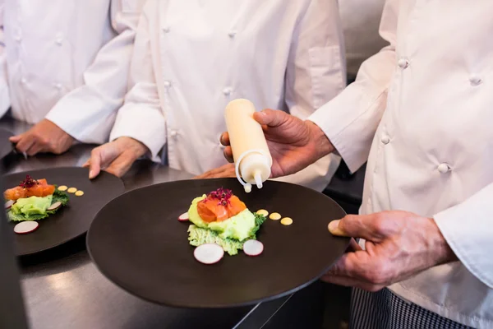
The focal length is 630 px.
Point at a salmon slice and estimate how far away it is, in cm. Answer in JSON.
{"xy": [29, 189], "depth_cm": 97.9}
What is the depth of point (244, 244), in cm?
84.4
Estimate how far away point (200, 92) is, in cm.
124.0
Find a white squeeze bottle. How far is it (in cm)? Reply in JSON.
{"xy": [247, 144], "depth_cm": 91.0}
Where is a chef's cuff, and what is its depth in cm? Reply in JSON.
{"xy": [142, 131], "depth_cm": 127.3}
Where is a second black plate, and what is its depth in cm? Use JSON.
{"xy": [70, 212], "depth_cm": 98.2}
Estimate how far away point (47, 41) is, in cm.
144.5
